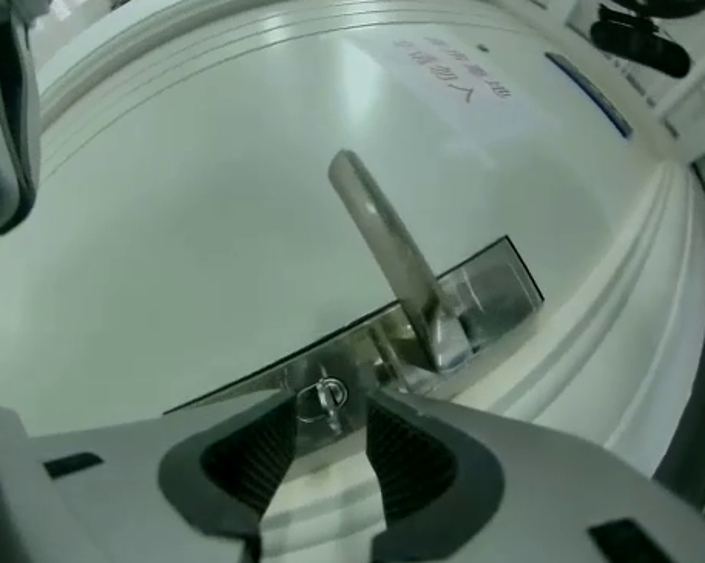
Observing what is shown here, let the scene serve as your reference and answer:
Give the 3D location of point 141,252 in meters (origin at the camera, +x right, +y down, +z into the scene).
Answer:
(-0.196, -0.027, 0.168)

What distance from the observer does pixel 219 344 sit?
0.156 m

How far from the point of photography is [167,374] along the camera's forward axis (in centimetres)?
14.5

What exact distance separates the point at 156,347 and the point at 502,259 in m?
0.302

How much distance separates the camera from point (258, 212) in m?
0.186

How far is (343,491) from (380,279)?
14.7 centimetres

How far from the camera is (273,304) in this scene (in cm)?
16.8

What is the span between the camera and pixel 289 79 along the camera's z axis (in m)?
0.236

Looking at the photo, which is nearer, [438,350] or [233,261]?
[438,350]

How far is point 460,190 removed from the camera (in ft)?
0.681

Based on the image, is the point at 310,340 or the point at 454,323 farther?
the point at 310,340

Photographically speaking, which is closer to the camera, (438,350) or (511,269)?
(438,350)

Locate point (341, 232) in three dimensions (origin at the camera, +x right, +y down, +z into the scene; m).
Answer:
(-0.009, -0.040, 0.187)

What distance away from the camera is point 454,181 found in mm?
210

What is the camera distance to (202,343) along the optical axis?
155mm

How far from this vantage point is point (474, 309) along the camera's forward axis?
0.172m

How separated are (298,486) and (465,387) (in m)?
0.136

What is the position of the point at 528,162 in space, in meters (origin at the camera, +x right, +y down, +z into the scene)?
(0.214, -0.141, 0.229)

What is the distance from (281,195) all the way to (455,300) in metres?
0.169

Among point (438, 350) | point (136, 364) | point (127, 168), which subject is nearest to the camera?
point (438, 350)

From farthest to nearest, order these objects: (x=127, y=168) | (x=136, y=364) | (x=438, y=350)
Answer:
(x=127, y=168)
(x=136, y=364)
(x=438, y=350)

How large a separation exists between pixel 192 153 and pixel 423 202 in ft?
0.802

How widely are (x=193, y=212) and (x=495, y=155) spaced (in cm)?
32.3
